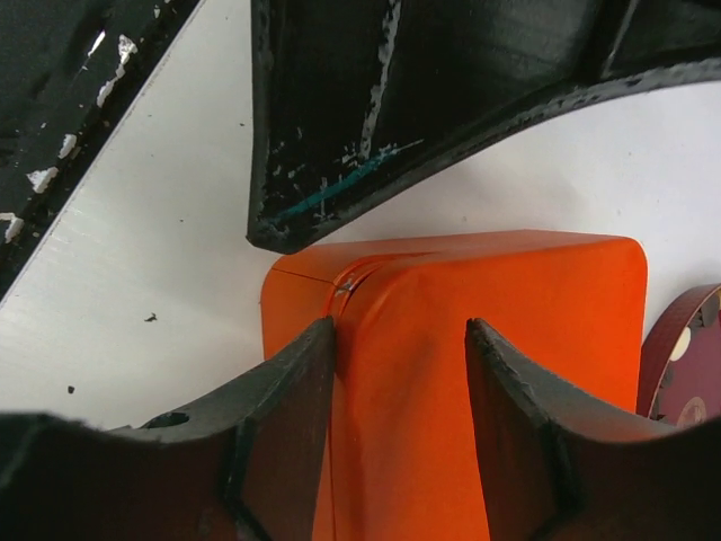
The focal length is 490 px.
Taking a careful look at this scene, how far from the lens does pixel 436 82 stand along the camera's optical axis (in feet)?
0.303

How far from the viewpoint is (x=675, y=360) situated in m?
0.379

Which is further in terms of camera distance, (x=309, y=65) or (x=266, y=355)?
(x=266, y=355)

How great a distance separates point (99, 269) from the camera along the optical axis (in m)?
0.168

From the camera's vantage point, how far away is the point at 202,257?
18.5 cm

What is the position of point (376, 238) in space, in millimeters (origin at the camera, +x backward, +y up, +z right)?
(-226, 15, 8)

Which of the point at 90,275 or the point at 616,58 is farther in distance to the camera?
the point at 90,275

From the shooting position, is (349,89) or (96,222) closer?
(349,89)

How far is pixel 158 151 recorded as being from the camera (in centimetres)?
17.3

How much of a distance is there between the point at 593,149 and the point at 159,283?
274 mm

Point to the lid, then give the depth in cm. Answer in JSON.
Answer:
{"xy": [492, 304], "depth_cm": 17.4}

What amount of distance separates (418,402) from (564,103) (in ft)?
0.347

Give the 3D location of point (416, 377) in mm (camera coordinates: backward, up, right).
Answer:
(-156, -34, 18)

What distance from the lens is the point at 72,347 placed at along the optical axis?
16.6cm

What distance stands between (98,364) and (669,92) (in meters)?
0.415

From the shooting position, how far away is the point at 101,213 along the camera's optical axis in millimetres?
167

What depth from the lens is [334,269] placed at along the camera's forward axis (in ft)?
0.532
